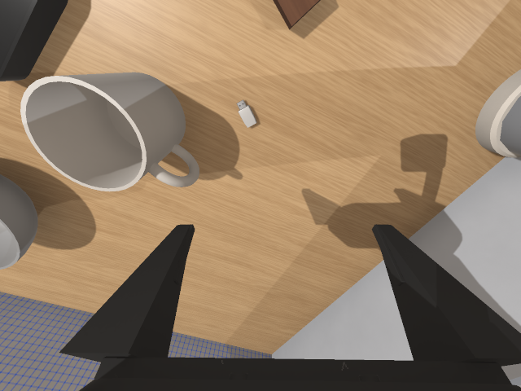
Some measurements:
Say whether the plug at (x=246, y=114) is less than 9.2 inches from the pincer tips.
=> yes
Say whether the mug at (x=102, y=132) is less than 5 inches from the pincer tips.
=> no
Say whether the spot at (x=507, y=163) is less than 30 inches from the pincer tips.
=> yes
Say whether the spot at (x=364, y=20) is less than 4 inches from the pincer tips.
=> no
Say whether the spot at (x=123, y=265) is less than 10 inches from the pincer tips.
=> no
